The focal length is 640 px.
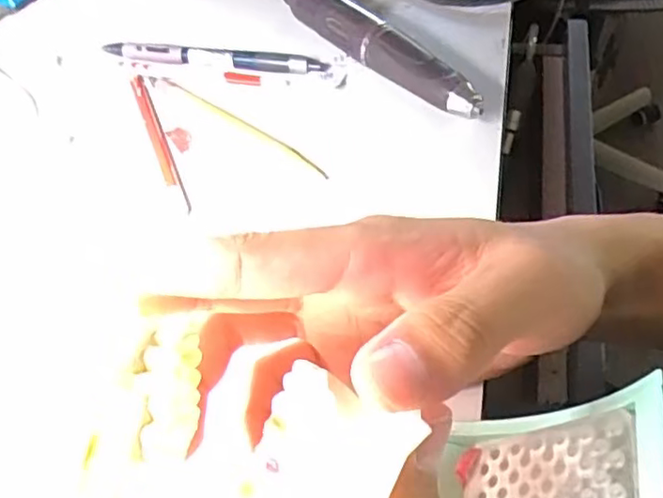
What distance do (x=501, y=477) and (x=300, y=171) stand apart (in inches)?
7.06

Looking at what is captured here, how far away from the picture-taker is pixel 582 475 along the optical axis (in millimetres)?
175

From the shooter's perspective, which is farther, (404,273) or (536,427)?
(536,427)

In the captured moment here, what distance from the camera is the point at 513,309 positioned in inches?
6.23

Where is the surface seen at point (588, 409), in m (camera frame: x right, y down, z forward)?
(0.075, 0.047, 0.186)

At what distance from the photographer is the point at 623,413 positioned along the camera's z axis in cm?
17.3

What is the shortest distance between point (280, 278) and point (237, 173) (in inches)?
6.66

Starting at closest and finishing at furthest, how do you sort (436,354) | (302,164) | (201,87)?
1. (436,354)
2. (302,164)
3. (201,87)

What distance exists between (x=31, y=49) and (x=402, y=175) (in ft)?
0.85

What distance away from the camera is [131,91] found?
0.38m

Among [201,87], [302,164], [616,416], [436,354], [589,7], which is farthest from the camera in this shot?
[589,7]

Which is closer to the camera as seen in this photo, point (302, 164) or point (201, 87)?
point (302, 164)

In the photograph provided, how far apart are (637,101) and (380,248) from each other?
1757mm

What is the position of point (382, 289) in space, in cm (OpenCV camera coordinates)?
(1.4, 1.1, 17.9)

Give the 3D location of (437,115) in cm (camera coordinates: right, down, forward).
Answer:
(5.5, -7.0, 33.5)

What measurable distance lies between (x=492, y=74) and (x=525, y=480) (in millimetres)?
240

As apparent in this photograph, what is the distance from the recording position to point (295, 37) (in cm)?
42.7

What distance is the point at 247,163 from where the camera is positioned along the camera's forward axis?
1.083 ft

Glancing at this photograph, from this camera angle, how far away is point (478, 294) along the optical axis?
15.6 centimetres

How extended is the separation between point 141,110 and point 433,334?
0.27m

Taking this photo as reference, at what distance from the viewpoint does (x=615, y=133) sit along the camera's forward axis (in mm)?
1666

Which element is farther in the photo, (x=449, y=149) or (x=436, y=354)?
(x=449, y=149)

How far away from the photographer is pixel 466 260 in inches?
7.11
